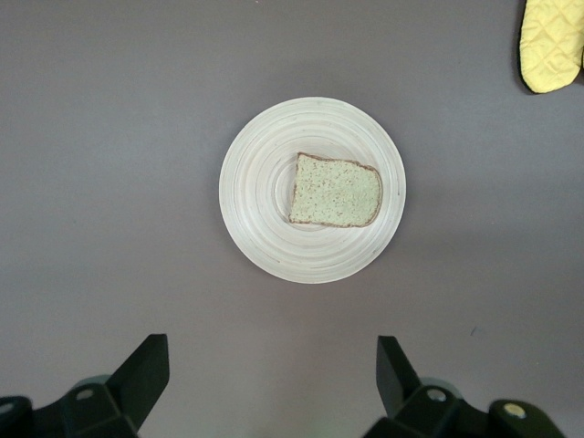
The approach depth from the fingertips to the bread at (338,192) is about 42 cm.
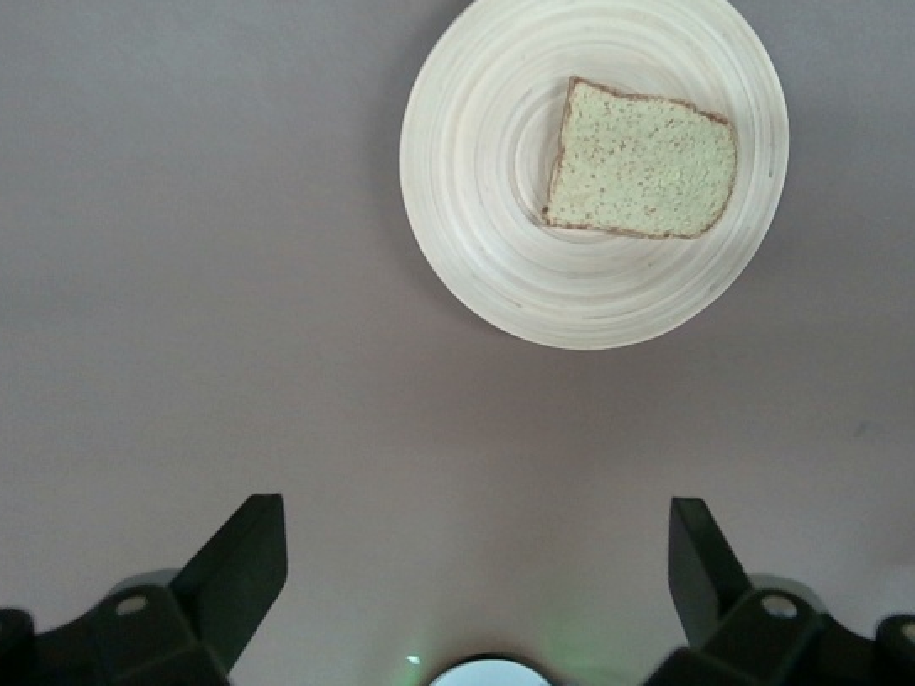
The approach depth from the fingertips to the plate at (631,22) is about 34 cm.
